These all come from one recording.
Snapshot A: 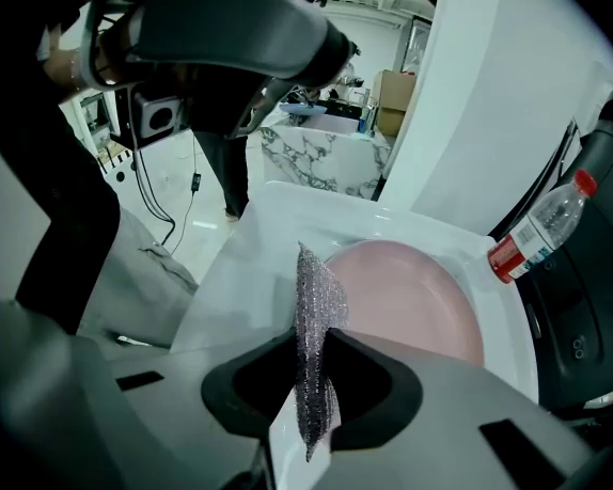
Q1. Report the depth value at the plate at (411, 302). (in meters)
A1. 0.174 m

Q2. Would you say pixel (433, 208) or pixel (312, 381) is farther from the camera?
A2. pixel (433, 208)

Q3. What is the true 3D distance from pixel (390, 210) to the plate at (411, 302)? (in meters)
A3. 0.151 m

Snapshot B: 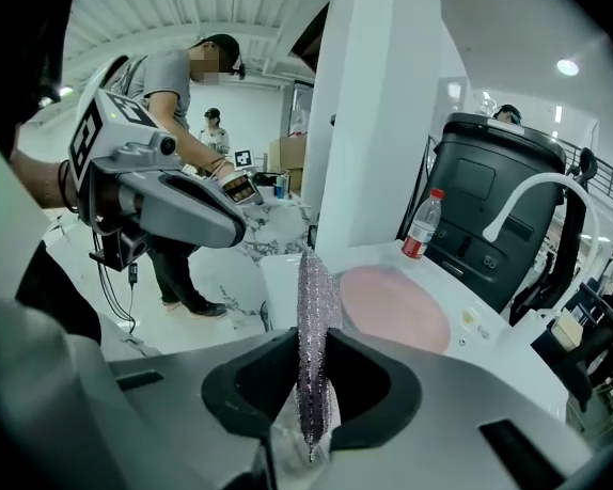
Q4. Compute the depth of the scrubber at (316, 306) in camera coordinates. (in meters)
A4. 0.103 m

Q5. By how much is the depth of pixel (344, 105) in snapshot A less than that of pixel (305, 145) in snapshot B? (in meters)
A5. 0.358 m

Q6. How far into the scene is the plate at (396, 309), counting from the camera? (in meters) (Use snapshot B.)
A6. 0.301 m

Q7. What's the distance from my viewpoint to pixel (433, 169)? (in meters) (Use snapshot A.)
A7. 0.219 m

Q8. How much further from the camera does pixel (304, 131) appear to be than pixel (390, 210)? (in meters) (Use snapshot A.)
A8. 0.231 m

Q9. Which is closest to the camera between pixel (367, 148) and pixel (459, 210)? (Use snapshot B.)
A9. pixel (367, 148)

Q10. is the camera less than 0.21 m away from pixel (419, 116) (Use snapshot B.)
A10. no

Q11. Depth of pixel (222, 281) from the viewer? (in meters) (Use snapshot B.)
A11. 0.744 m

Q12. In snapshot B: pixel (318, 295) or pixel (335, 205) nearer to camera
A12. pixel (318, 295)

